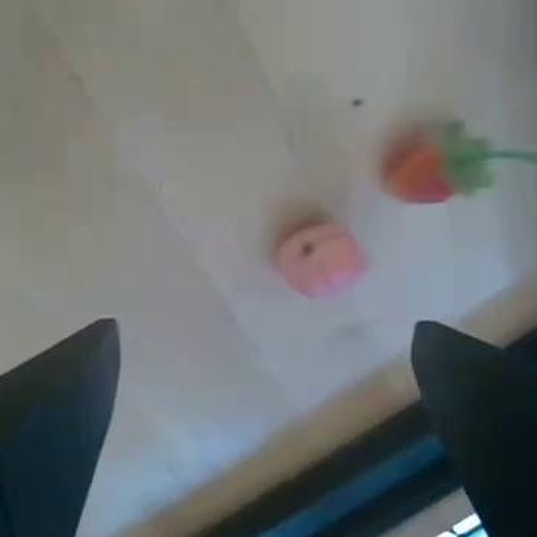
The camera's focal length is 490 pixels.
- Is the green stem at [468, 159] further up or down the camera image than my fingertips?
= up
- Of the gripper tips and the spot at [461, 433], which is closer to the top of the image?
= the gripper tips
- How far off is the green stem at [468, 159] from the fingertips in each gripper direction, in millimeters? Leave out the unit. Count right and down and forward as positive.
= +80, -33, +82
